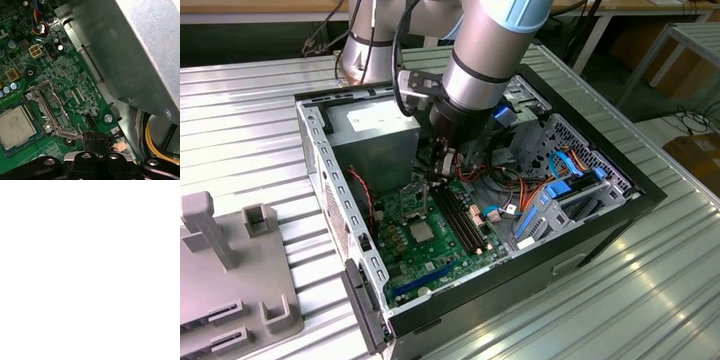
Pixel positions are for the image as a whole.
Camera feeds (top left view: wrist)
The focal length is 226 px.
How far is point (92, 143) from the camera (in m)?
0.136
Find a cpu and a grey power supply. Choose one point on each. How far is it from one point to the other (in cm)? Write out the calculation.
Cpu: at (13, 126), depth ≈ 20.9 cm
Grey power supply: at (154, 15), depth ≈ 8.1 cm
Gap in the image plane ≈ 11.7 cm
Depth gap = 20.9 - 8.1 = 12.8 cm
Distance = √(gap in the image plane² + depth gap²) = √(11.7² + 12.8²) = 17.3 cm
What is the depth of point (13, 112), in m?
0.209
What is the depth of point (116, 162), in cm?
10.6
